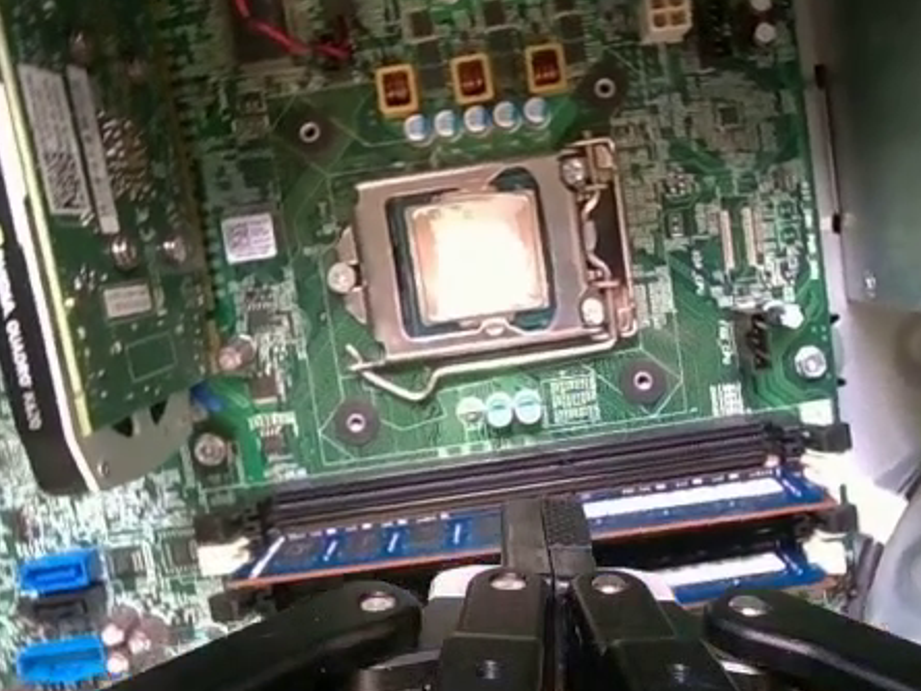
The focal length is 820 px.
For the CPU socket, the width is 5.1 cm.
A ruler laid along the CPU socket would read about 7.3 cm.
